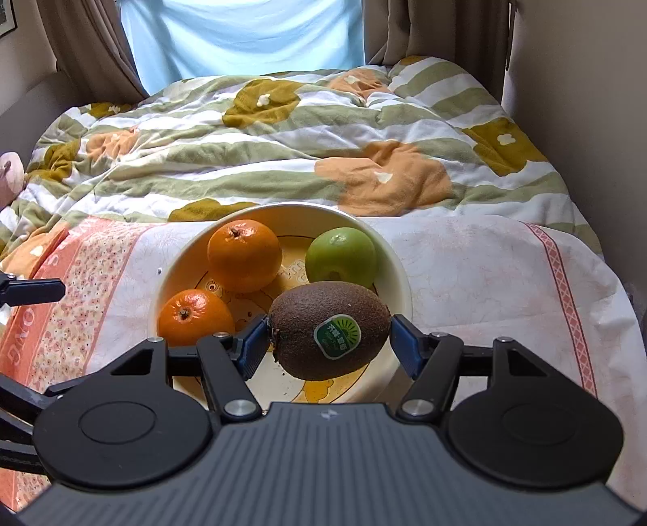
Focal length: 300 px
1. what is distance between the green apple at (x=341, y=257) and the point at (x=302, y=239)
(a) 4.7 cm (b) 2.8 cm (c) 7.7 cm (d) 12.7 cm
(c) 7.7 cm
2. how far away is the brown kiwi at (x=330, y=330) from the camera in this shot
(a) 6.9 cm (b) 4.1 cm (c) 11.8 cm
(c) 11.8 cm
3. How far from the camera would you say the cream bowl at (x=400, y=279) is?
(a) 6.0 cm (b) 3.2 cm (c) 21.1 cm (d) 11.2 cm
(c) 21.1 cm
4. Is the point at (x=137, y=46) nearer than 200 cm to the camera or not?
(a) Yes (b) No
(a) Yes
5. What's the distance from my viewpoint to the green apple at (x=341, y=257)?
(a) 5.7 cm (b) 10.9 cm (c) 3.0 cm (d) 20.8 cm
(d) 20.8 cm
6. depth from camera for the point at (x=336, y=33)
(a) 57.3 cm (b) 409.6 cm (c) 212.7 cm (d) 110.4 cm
(d) 110.4 cm
